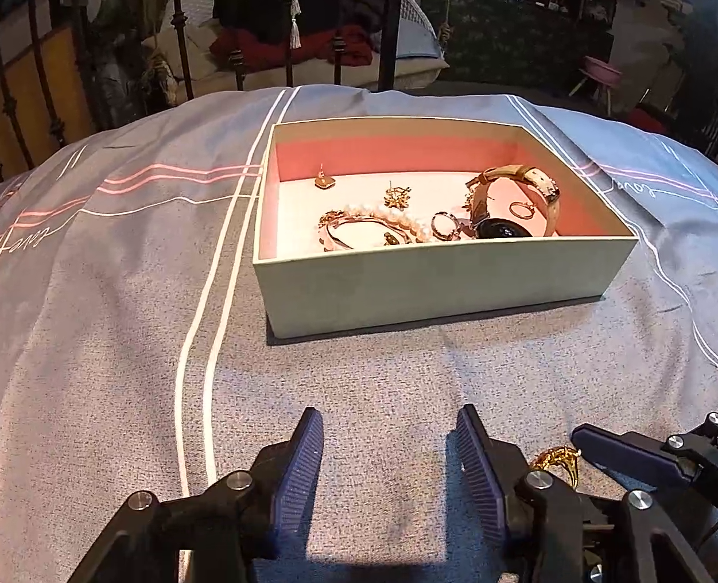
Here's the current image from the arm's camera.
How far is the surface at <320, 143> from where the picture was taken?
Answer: It's 24.3 cm away.
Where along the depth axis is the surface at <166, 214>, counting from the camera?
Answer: I'd estimate 22.5 cm.
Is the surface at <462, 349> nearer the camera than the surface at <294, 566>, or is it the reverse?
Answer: That's the surface at <294, 566>.
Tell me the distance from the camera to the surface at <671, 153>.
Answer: 38.7 cm or so.
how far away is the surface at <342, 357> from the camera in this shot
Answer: The surface at <342, 357> sits about 15.4 cm away.
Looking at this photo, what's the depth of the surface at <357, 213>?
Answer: The surface at <357, 213> sits about 22.6 cm away.
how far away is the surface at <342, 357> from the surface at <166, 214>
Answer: About 17.3 cm.
